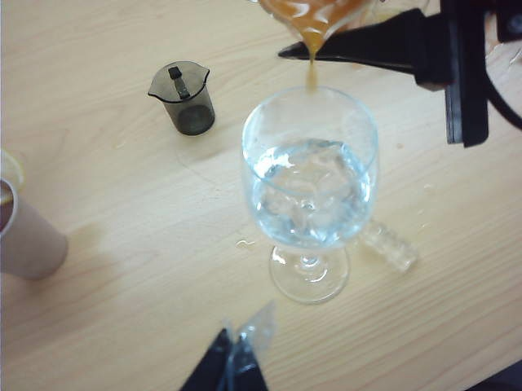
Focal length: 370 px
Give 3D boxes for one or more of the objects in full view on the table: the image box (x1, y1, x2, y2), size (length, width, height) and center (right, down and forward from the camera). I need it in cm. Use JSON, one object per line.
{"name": "small black measuring cup", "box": [148, 61, 215, 135], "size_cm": [6.2, 6.2, 6.2], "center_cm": [-8.6, -11.0, 42.7]}

